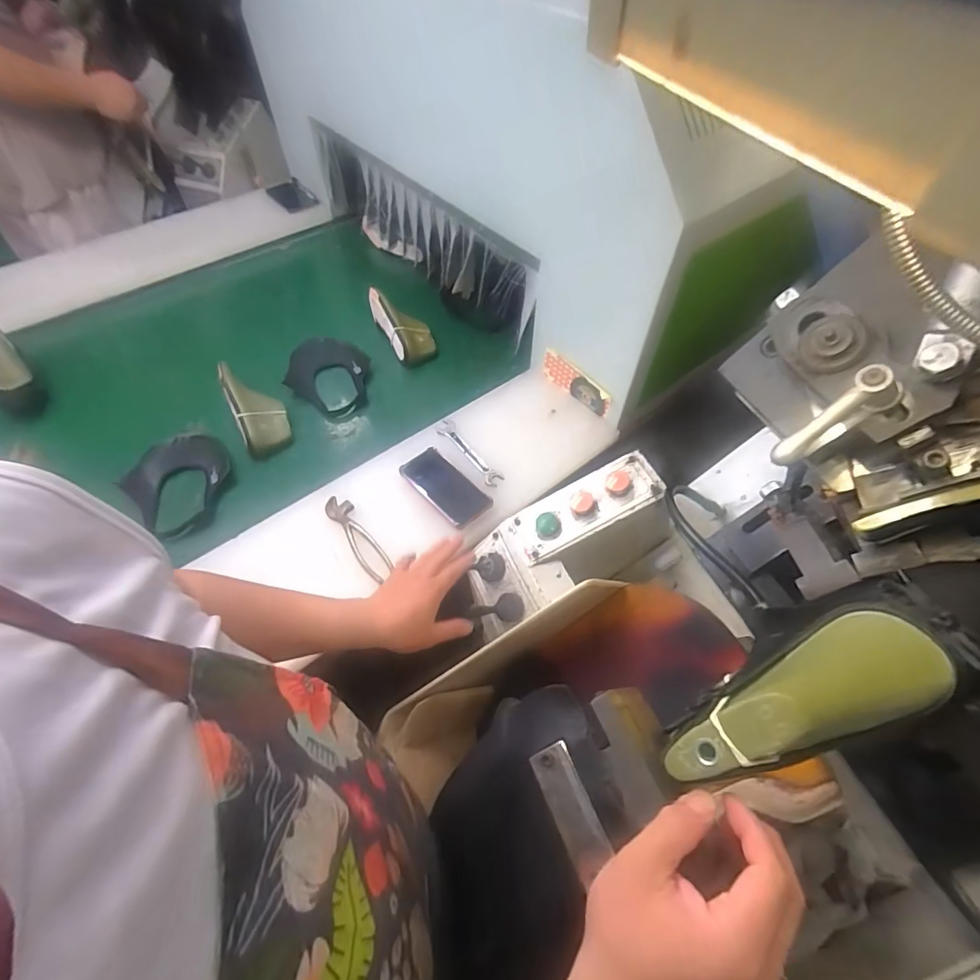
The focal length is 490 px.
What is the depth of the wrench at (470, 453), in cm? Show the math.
Edge pixels: (440, 422), (498, 484)
Actual size across the line of sight ≈ 15.4 cm
Size in pixels = √((498 - 440)² + (484 - 422)²) = 85 px
Distance from the camera = focal length × actual size / size in pixels = 490 × 15.4 / 85 = 88.8 cm
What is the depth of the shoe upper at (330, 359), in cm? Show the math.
Edge pixels: (284, 377), (371, 376)
Actual size across the line of sight ≈ 18.7 cm
Size in pixels = √((371 - 284)² + (377 - 376)²) = 87 px
Distance from the camera = focal length × actual size / size in pixels = 490 × 18.7 / 87 = 105.3 cm
